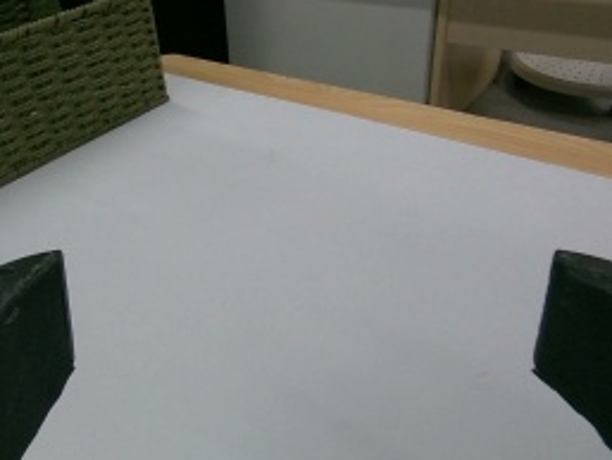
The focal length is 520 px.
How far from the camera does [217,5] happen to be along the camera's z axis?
1.59 meters

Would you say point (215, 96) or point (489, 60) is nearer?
point (215, 96)

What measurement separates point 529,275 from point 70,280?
11.66 inches

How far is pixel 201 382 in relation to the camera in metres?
0.27

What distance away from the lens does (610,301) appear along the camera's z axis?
82 millimetres

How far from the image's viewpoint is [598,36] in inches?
51.84

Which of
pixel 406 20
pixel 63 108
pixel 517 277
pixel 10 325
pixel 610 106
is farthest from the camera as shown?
pixel 610 106

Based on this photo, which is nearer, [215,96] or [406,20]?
[215,96]

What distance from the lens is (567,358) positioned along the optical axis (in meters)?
0.09

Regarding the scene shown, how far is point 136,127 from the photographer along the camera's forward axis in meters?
0.52

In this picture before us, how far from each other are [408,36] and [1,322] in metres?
1.61

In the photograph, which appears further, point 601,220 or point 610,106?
point 610,106

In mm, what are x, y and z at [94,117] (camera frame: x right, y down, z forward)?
(-209, -111, 493)

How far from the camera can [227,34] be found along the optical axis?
1828mm

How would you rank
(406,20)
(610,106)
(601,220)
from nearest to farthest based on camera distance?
(601,220), (406,20), (610,106)

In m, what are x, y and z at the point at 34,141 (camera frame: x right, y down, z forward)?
(-0.247, -0.081, 0.449)

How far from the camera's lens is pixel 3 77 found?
41.2cm

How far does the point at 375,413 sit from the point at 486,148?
0.31 m

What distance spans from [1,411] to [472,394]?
9.34 inches

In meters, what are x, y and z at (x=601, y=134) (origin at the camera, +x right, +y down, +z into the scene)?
(0.902, -0.292, 1.684)

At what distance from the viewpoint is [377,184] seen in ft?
1.36

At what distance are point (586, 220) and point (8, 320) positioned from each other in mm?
377

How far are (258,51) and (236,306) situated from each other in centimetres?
164.7
